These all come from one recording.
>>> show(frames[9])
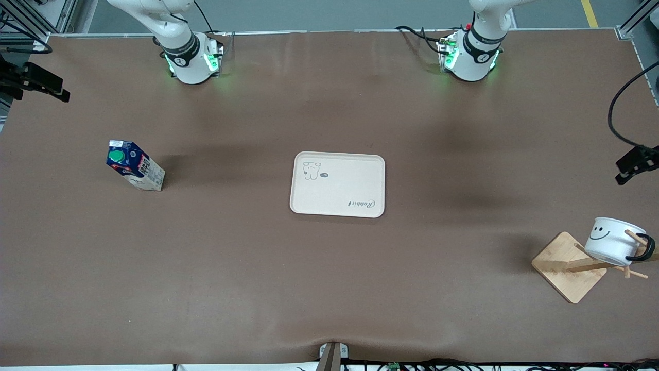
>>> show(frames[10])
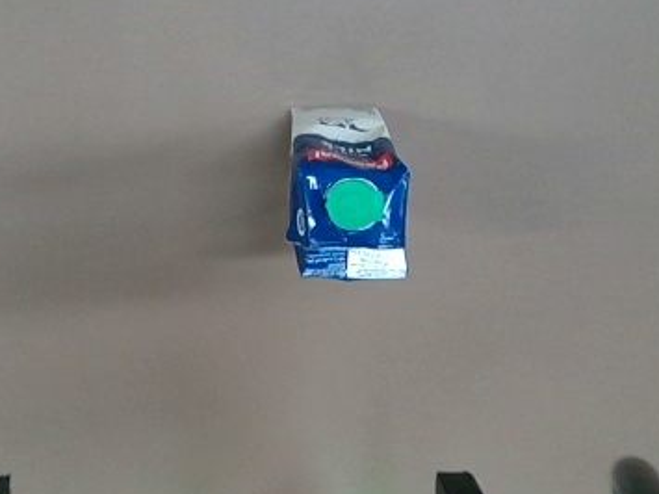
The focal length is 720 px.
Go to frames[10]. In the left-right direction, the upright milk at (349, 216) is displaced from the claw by 6 centimeters to the right.
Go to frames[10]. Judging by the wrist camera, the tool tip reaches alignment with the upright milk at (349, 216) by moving up.
